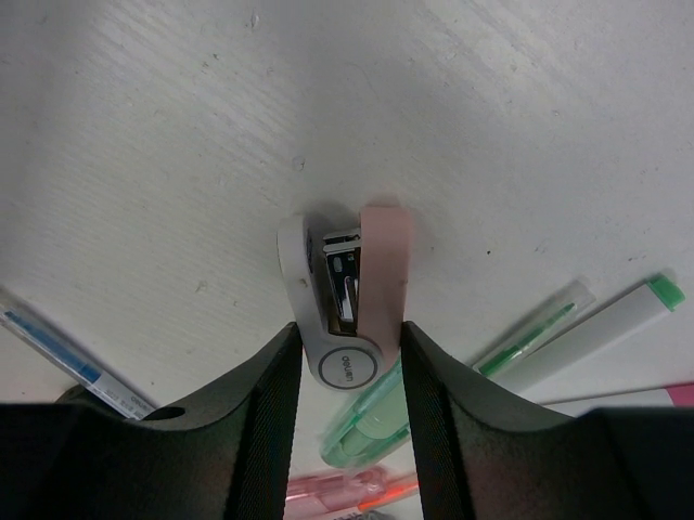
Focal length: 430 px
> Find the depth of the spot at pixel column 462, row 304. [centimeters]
16.7 centimetres
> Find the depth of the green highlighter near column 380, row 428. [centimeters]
19.6 centimetres
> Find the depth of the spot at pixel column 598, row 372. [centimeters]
18.6 centimetres
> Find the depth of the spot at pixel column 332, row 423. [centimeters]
21.1 centimetres
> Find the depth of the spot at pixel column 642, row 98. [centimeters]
12.1 centimetres
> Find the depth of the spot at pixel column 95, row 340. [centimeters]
18.4 centimetres
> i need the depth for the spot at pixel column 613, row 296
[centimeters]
16.2 centimetres
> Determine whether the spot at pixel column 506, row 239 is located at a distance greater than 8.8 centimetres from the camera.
yep
